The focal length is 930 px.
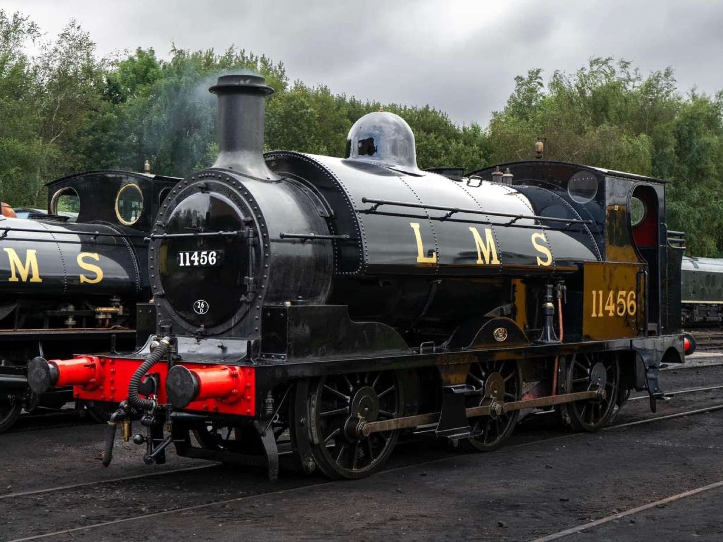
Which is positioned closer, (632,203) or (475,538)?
(475,538)

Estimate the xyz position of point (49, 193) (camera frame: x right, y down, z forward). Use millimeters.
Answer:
(-3930, -972, 11752)

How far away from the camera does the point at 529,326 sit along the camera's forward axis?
956 cm

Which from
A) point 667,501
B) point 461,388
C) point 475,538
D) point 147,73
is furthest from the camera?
point 147,73

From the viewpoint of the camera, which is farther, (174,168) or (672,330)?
(174,168)

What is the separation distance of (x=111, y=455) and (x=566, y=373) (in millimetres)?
4887

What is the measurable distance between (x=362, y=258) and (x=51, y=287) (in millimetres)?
4391

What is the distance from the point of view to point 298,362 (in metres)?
6.78

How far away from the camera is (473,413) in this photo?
27.4 feet

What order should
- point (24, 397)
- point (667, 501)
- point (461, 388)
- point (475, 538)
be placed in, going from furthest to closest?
point (24, 397) → point (461, 388) → point (667, 501) → point (475, 538)

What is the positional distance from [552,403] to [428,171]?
8.79 feet

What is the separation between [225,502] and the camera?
21.6 feet

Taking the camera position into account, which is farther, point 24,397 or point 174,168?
point 174,168

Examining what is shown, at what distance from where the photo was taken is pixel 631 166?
36.0m

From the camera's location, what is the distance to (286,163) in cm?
795

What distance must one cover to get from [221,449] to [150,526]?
2.30 meters

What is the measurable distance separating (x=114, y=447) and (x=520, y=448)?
390 centimetres

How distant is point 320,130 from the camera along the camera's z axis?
4490 centimetres

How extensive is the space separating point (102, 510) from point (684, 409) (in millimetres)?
8446

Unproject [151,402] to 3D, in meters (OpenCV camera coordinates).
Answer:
(-1.51, 0.94, 6.69)

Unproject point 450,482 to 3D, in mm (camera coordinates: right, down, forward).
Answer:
(704, 1675, 7417)

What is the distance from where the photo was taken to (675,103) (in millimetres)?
41235

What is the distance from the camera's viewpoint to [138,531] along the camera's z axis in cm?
571
